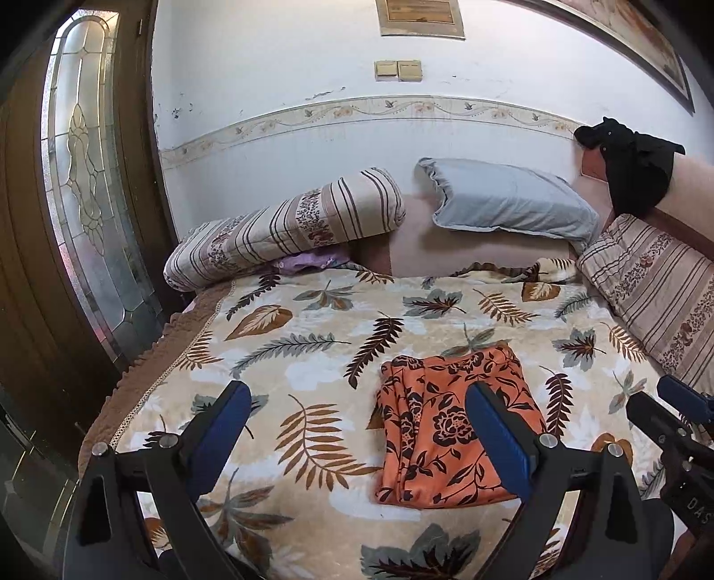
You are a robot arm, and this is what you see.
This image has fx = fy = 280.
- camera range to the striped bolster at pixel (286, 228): 639 millimeters
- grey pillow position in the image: (504, 199)
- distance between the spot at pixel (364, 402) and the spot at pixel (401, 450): 136 millimeters
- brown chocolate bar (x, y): not in frame
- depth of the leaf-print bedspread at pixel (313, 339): 570 millimeters
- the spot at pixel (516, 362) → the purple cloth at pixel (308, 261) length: 557 millimeters
